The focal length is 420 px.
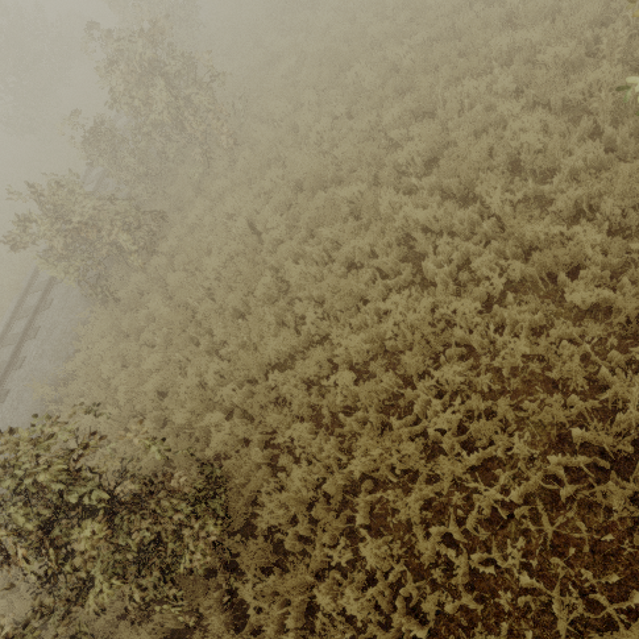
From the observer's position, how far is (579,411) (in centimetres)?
509

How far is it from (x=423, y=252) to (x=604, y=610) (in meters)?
5.71

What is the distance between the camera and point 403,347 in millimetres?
6858

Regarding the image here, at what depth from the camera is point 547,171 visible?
7.25 metres

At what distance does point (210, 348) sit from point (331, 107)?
7.13 metres

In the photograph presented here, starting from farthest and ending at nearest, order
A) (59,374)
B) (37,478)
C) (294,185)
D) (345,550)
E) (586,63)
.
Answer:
(59,374)
(294,185)
(586,63)
(345,550)
(37,478)

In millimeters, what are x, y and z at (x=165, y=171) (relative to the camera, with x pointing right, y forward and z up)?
(-5232, 15221, 4946)

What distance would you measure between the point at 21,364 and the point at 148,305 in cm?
497

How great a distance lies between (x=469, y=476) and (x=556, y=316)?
265 cm

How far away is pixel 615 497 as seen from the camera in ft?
13.3

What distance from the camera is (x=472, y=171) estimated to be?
7703mm

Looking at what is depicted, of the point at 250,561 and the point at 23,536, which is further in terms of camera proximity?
the point at 250,561

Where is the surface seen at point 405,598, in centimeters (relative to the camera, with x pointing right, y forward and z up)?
(109, 502, -357)

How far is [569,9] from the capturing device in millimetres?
8707

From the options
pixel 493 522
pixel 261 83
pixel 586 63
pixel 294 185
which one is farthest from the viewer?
pixel 261 83

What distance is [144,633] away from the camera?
6.17 meters

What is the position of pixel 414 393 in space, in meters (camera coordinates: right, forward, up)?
(1.41, 6.10, -1.11)

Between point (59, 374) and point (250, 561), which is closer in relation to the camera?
point (250, 561)

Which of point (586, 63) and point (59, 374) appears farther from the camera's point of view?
point (59, 374)

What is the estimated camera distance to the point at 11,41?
24377mm

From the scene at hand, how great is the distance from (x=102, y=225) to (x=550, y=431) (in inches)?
469

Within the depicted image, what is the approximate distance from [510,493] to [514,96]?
765cm

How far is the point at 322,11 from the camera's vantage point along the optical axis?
15.4 metres
